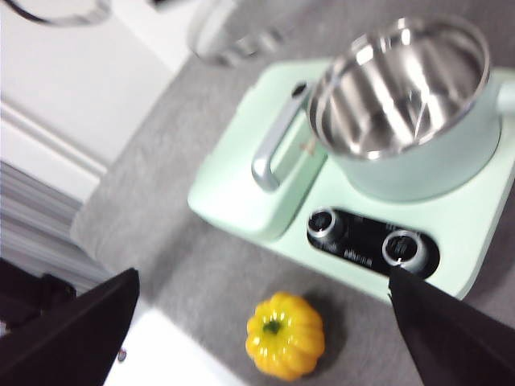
To center the yellow pumpkin at (285, 346) on the tool axis, the gripper moves 2.0 centimeters to the right and 19.4 centimeters down.
The TCP must translate sideways to align with the knob at (405, 249), by 11.9 centimeters to the right.
The forward distance from the fingertips along the tool axis to the yellow pumpkin at (285, 346) is 16.9 centimeters.
The along-axis distance from the fingertips to the knob at (405, 249) works out to 16.5 centimeters.
